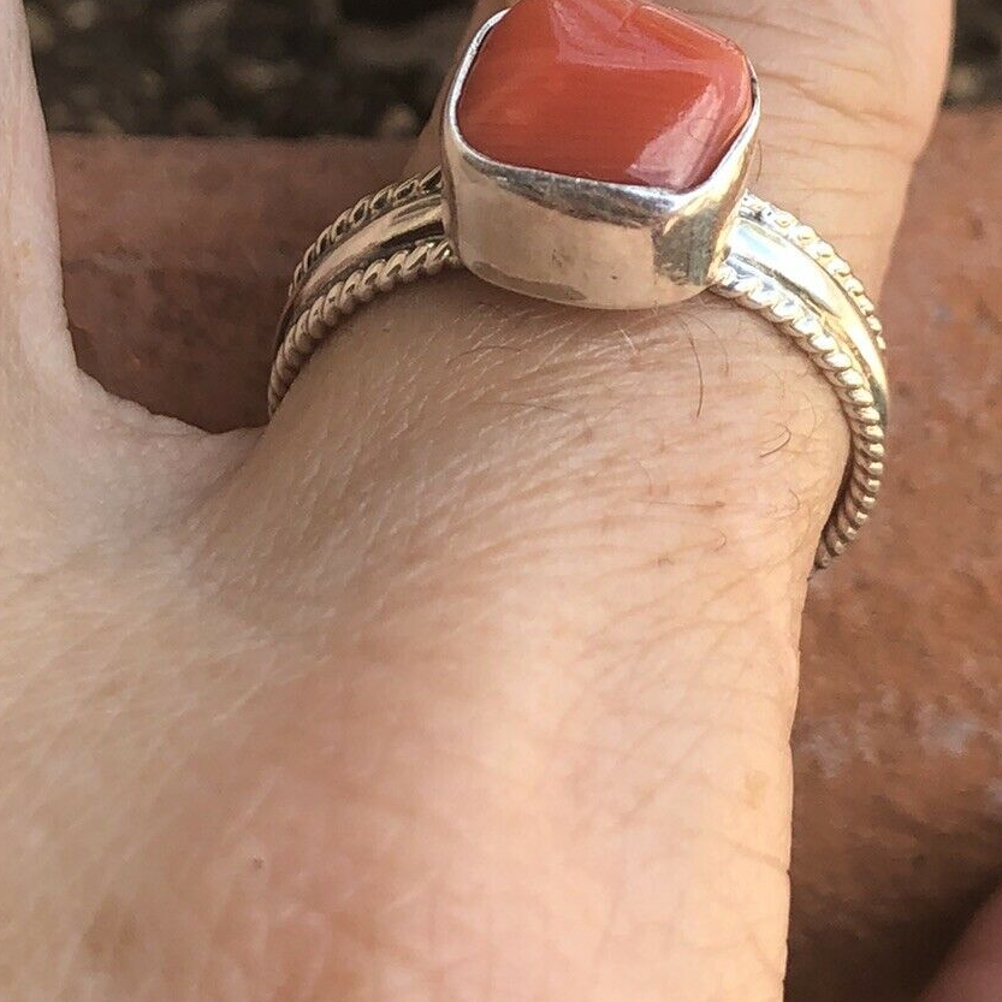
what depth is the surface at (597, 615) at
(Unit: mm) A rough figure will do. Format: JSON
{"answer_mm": 89}
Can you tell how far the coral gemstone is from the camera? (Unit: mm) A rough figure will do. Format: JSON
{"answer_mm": 92}
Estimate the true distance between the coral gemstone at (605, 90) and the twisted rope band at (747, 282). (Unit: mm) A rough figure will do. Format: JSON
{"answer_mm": 9}
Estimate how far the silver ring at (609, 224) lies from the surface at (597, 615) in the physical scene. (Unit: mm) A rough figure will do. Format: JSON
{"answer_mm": 13}
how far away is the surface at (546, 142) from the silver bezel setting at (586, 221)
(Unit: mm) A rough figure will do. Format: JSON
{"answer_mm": 3}
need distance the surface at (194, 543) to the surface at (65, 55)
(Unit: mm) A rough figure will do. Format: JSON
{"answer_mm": 47}
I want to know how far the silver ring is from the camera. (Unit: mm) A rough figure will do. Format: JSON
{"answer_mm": 91}
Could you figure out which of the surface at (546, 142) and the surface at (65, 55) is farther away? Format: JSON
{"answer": "surface at (65, 55)"}
